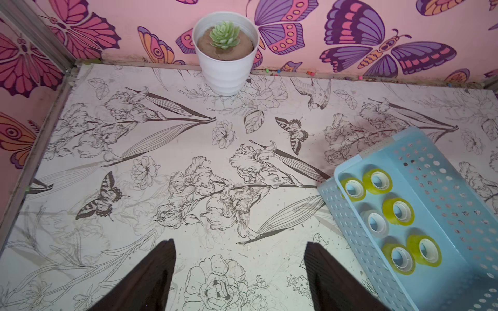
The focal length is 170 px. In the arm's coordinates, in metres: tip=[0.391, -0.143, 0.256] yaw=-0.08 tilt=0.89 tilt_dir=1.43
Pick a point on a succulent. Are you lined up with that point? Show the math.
Succulent: pixel (226, 61)
Going straight down, the gripper lands at: (230, 239)
Offset right in the picture ≈ -0.016 m
Offset up in the picture ≈ 0.273 m
Picture right, in the arm's axes = (cos(yaw), sin(yaw)) = (cos(-0.08), sin(-0.08)) = (0.997, -0.080)
Picture up, in the arm's axes = (-sin(yaw), cos(yaw)) = (0.080, 0.997)
Move = offset right × picture right + offset up × picture up = -0.016 × (0.997, -0.080) + 0.273 × (0.080, 0.997) = (0.006, 0.273) m
Target = tip + move = (0.391, -0.143) + (0.006, 0.273) = (0.397, 0.130) m
Length of the move = √(0.006² + 0.273²) = 0.273 m
Lined up (within 0.02 m)? 0.273 ≥ 0.02, so no
